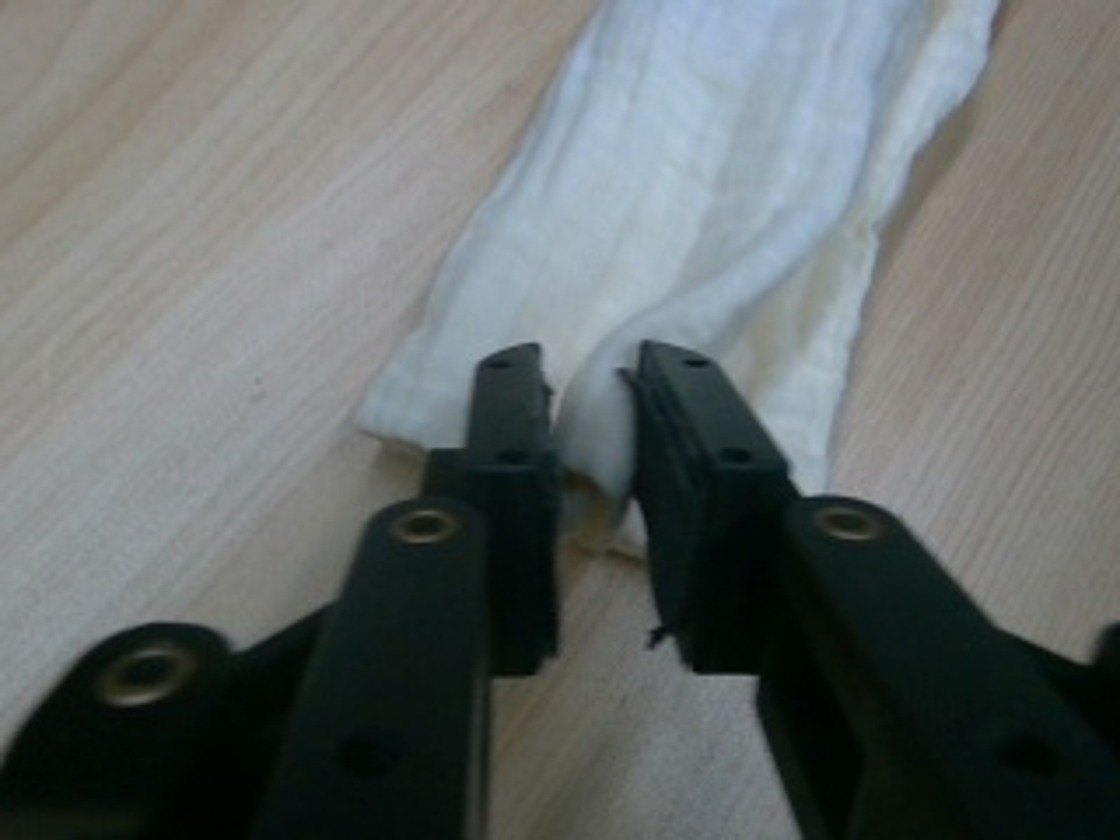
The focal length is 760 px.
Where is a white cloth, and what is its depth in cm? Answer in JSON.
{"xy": [677, 218], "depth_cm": 14.3}
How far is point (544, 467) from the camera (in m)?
0.081
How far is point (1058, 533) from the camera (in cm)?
13.4
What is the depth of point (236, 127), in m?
0.151
